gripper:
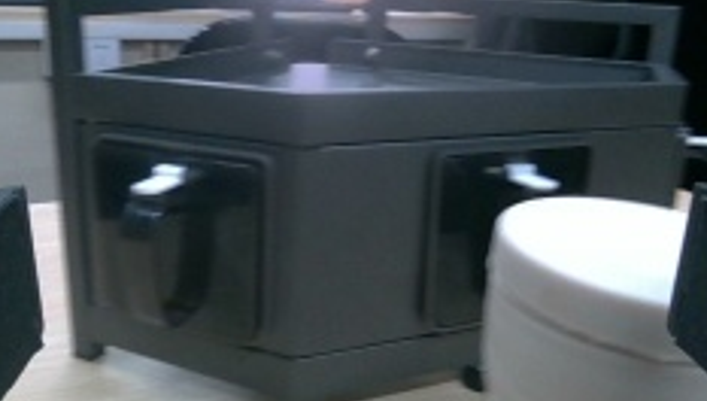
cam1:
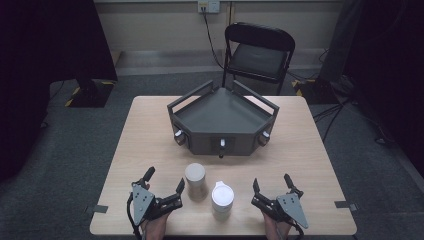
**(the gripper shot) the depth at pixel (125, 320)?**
About 11.7 inches

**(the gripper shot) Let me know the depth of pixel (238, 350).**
About 11.0 inches

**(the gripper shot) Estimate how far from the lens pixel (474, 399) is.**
About 12.5 inches

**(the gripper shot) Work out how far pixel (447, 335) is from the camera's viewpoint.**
About 11.8 inches

